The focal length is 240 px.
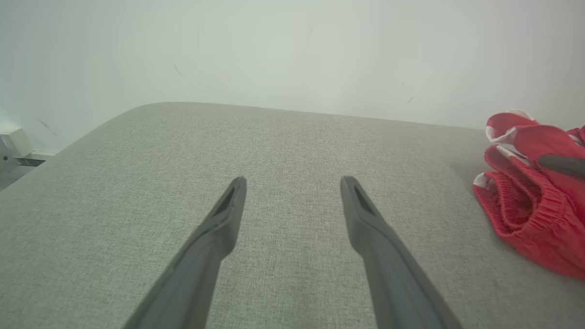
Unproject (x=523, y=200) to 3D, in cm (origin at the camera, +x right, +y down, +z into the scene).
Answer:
(20.8, 3.2, 20.2)

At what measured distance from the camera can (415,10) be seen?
50.1 centimetres

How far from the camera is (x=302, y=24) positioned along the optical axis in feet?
1.715

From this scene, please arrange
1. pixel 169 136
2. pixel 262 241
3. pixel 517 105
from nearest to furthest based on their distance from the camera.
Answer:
pixel 262 241
pixel 169 136
pixel 517 105

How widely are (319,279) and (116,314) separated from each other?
0.462 feet

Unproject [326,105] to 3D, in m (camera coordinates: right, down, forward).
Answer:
(0.087, -0.152, 0.609)

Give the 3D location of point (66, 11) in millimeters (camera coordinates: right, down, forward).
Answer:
(-518, -353, 510)

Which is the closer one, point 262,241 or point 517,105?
point 262,241

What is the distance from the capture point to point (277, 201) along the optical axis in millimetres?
229

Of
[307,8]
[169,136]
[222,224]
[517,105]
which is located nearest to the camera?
[222,224]

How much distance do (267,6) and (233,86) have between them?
191 mm

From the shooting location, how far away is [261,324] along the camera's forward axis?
14.7 centimetres

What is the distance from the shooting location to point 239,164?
27.3 cm

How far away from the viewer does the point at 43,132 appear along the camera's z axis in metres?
0.659

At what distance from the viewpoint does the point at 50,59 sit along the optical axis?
0.559 m

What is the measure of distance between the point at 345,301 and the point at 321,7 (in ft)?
1.813

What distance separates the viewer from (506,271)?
0.186 m

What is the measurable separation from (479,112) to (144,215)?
76.0cm

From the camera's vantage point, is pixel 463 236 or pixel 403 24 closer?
pixel 463 236

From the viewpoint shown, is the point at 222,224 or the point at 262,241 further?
the point at 262,241

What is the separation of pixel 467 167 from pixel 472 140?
0.380 ft

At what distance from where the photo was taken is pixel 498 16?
496 millimetres

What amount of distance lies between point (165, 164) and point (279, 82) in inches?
15.42
